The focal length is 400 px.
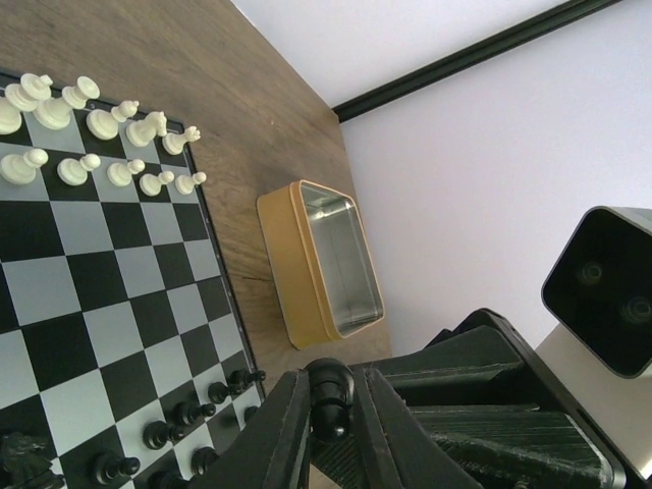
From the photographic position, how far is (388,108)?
882 millimetres

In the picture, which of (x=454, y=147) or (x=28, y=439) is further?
(x=454, y=147)

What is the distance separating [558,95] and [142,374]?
32.39 inches

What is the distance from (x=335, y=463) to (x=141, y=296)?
0.201m

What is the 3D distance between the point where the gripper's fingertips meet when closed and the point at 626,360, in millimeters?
96

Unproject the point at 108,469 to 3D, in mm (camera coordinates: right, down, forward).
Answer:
(-111, 111, 198)

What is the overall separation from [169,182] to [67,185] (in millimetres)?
85

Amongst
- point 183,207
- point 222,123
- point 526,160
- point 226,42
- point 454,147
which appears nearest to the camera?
point 183,207

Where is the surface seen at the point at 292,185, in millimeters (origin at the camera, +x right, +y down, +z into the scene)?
(-41, -68, 437)

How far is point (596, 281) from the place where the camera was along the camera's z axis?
5.23 inches

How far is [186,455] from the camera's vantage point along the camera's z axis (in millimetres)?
252

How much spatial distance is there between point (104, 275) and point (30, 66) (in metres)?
0.143

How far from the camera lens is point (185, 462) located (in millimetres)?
249

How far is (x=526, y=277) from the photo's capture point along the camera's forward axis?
718 millimetres

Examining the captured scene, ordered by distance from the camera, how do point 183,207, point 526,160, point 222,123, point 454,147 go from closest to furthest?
point 183,207
point 222,123
point 526,160
point 454,147

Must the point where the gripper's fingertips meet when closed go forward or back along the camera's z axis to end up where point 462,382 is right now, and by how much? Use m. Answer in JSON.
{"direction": "forward", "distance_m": 0.033}

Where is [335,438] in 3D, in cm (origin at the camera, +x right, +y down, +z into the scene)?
(0.1, 4.2, 8.8)

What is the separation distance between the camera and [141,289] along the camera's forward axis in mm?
257

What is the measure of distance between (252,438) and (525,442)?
0.081 meters

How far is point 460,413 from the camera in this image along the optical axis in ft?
0.362

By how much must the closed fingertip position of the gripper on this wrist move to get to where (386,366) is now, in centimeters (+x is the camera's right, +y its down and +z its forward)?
(1.6, 0.1, 2.6)

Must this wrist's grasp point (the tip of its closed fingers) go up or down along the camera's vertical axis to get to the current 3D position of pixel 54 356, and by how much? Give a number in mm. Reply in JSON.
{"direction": "down", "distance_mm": 20}

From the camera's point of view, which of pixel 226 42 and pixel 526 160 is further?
pixel 526 160

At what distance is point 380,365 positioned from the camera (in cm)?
12.1

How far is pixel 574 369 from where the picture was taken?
14.2 cm

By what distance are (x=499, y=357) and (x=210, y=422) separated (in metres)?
0.217

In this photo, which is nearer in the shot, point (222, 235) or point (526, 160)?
point (222, 235)
